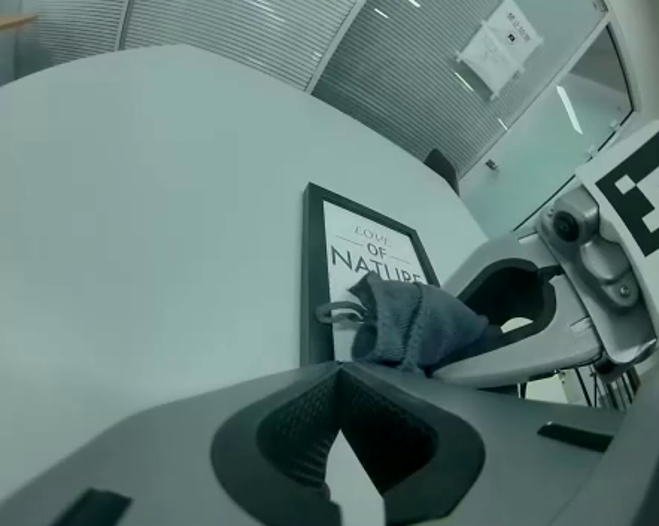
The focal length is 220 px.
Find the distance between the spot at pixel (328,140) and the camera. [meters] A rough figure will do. The camera is 0.36 m from the spot at pixel (328,140).
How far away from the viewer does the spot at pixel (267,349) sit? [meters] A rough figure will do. I'd say 0.11 m.
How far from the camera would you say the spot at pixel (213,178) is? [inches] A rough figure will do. Roughly 6 in.
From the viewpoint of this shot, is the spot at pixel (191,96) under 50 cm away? Yes
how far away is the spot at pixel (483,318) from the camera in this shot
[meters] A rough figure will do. Looks like 0.12 m.
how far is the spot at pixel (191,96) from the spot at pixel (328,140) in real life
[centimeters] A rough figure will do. ~22 cm
